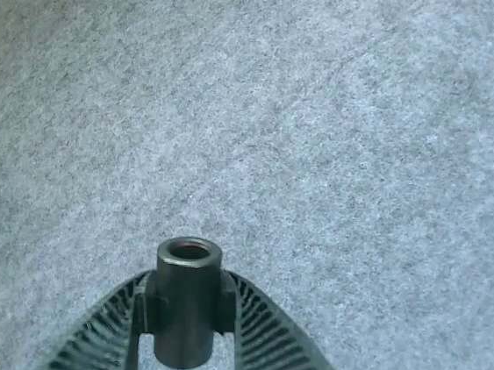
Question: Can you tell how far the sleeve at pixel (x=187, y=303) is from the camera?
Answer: approx. 110 mm

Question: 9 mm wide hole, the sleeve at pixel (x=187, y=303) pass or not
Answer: no

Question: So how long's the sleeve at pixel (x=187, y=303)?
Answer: approx. 38 mm

